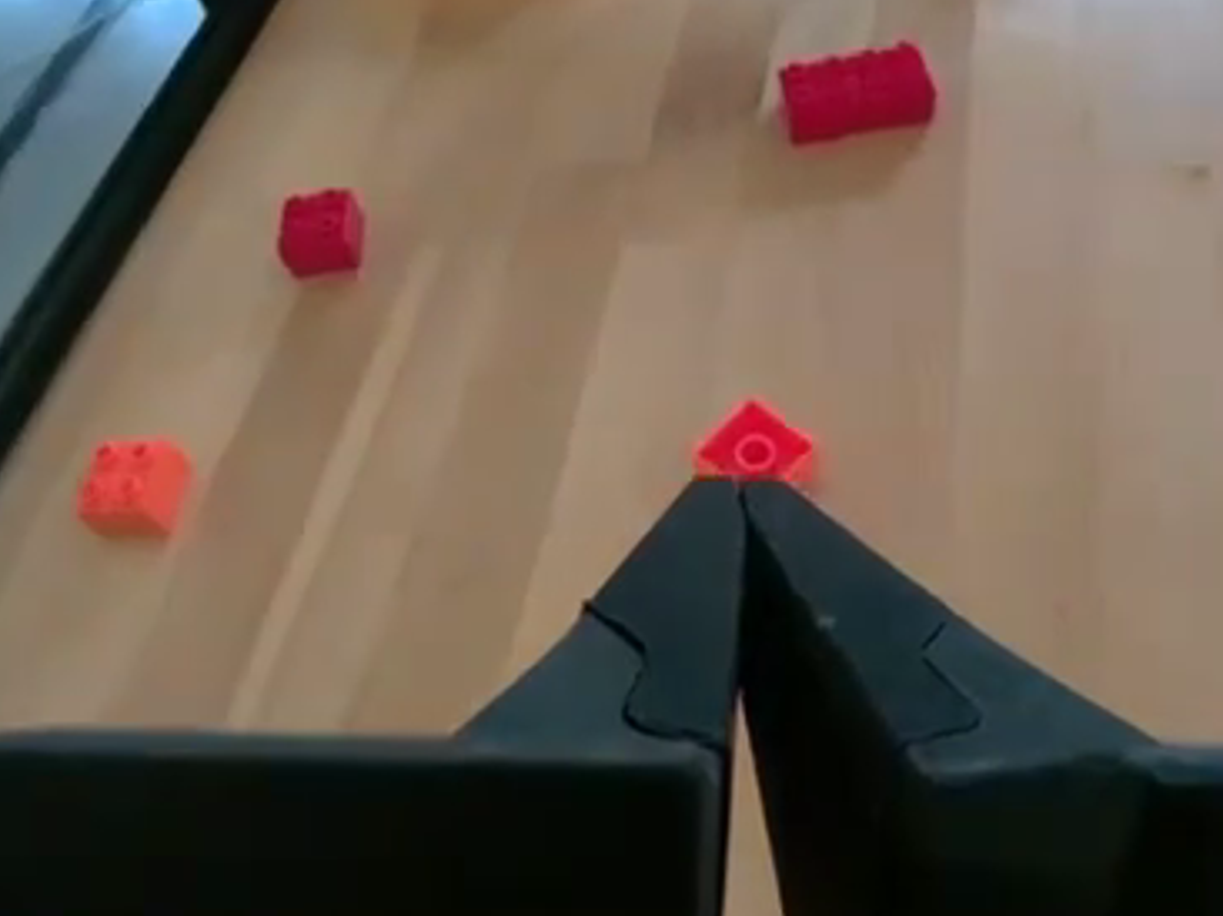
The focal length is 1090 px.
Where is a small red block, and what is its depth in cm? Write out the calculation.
Location: (756, 442)
Edges: (708, 435), (814, 446)
Size in the image = √((814 − 708)² + (446 − 435)²) = 107 px
Real size ≈ 3.8 cm
Depth = focal length × real size ÷ size in the image = 1090 × 3.8 ÷ 107 = 38.7 cm
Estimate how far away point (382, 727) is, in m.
0.36
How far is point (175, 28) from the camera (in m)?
2.28
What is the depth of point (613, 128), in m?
0.52
